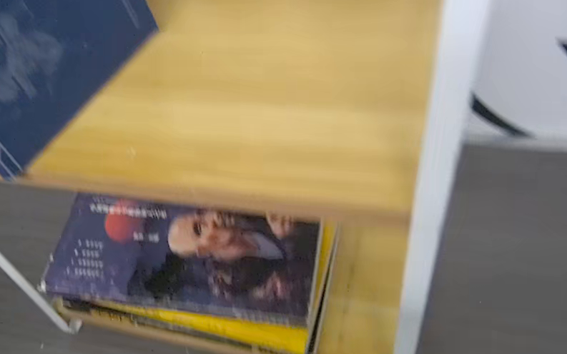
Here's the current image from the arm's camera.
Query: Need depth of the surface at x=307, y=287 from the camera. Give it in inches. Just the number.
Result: 12.6
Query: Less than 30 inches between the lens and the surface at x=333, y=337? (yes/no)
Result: Yes
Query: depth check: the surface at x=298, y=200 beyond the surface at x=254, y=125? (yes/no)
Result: No
